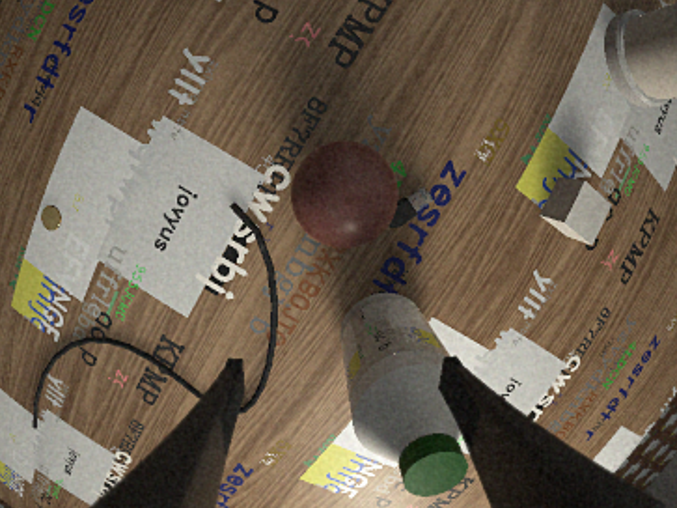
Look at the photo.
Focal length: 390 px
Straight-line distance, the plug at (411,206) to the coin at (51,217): 28 cm.
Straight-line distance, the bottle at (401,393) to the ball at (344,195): 11 cm.
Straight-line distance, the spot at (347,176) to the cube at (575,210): 18 cm.
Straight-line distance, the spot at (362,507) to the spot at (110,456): 27 cm.
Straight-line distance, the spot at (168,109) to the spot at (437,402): 25 cm.
